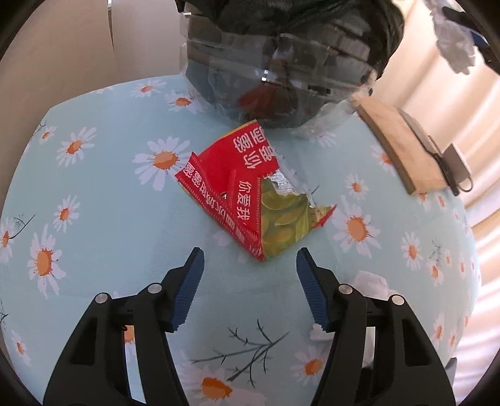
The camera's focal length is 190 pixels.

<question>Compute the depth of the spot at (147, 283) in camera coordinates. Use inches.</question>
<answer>I'd estimate 4.4 inches.</answer>
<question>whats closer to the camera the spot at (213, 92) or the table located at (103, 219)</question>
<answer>The table located at (103, 219) is closer.</answer>
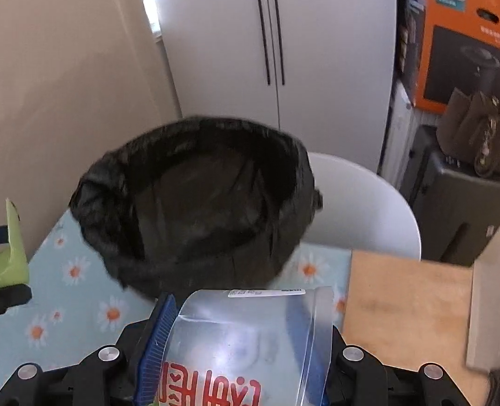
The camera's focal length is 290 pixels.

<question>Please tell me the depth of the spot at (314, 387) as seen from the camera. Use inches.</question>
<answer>2.6 inches or so.</answer>
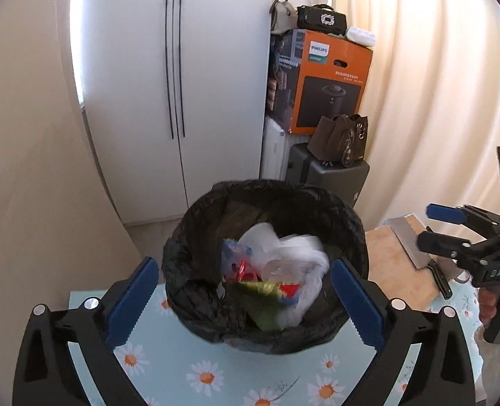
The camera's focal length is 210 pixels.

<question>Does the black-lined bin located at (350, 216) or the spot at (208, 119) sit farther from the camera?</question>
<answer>That would be the spot at (208, 119).</answer>
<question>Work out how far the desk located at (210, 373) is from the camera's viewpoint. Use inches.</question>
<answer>The depth is 10.0 inches.</answer>
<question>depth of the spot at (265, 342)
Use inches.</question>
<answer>The depth is 6.2 inches.</answer>
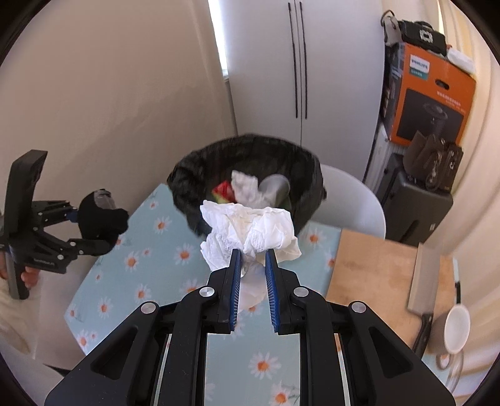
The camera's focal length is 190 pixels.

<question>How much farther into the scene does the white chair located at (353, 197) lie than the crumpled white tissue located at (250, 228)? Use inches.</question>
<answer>The white chair located at (353, 197) is 12.0 inches farther back.</answer>
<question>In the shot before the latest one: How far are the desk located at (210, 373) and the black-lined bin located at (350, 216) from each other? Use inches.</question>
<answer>12.6 inches</answer>
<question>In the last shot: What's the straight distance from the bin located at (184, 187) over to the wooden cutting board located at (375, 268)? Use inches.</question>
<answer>They're about 15.5 inches apart.</answer>
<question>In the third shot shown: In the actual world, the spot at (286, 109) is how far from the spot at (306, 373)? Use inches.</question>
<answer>Looks like 40.5 inches.</answer>
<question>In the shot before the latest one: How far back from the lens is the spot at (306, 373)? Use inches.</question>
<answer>I'd estimate 10.2 inches.</answer>
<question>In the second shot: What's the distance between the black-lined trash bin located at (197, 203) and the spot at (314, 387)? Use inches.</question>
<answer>roughly 15.4 inches</answer>
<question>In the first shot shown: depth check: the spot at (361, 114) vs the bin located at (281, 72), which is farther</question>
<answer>The spot at (361, 114), by depth.</answer>
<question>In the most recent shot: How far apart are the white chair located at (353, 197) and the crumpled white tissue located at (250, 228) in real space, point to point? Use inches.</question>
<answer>Roughly 15.9 inches.</answer>
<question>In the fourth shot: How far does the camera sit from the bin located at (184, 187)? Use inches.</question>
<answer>The depth is 11.6 inches.</answer>
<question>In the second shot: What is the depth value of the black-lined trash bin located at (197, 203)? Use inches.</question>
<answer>Close to 17.4 inches.</answer>
